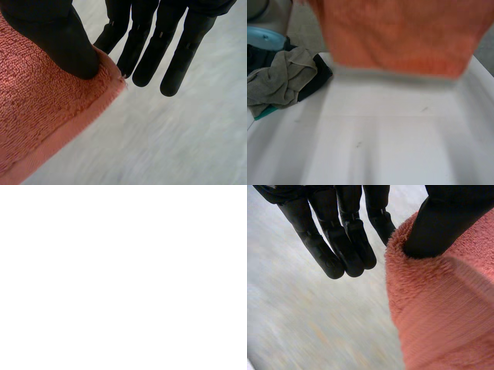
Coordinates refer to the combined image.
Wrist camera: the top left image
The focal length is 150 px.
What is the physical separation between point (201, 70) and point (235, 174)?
0.378m

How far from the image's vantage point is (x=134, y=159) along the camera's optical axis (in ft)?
1.704

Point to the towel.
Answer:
(43, 116)

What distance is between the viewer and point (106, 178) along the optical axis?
0.516 metres

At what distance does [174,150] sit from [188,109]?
0.147 metres

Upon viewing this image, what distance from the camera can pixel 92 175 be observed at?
1.688 ft

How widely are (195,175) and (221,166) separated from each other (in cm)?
9.6

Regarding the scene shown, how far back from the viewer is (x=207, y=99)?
531 millimetres

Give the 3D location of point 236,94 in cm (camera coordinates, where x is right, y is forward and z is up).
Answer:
(40.5, 53.3, -1.2)

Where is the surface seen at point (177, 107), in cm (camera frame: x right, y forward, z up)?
(19.2, 52.9, -5.6)

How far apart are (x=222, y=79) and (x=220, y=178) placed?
345mm

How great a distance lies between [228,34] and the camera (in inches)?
21.05

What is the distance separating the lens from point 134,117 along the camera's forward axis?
0.523 m

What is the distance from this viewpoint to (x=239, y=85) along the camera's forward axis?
1.752 feet

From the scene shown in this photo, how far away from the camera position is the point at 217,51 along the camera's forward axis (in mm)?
535
